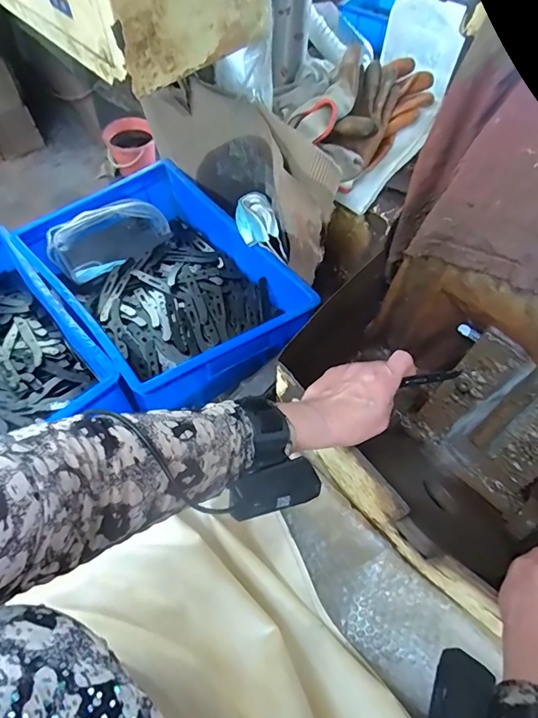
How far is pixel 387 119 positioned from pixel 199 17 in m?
0.274

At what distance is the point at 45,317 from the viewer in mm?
730

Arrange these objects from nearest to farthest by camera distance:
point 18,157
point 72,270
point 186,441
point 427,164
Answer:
point 186,441 → point 427,164 → point 72,270 → point 18,157

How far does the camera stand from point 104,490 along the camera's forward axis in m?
0.273

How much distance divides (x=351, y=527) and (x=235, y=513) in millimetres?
243

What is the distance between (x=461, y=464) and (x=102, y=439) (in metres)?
0.485

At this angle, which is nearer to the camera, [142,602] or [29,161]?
[142,602]

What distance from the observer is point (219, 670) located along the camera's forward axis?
46.0cm

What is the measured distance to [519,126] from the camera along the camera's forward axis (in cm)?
42.7

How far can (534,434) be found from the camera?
524 mm

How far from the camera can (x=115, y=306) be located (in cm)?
74.1

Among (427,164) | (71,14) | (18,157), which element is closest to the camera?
(71,14)

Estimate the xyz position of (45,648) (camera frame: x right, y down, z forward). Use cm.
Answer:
(-9.8, 12.7, 19.4)

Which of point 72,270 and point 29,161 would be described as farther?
point 29,161

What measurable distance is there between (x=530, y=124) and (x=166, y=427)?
0.435m

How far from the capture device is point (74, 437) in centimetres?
26.7

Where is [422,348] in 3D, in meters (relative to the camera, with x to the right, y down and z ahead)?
(0.232, -0.015, 0.667)

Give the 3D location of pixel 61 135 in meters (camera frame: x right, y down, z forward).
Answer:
(-0.967, -1.041, 2.058)

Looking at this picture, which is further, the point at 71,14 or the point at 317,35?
the point at 317,35

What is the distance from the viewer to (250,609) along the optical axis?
1.609 feet

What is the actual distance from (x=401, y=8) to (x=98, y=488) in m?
0.748

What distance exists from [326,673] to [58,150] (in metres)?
2.338

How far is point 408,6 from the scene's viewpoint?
2.050 ft
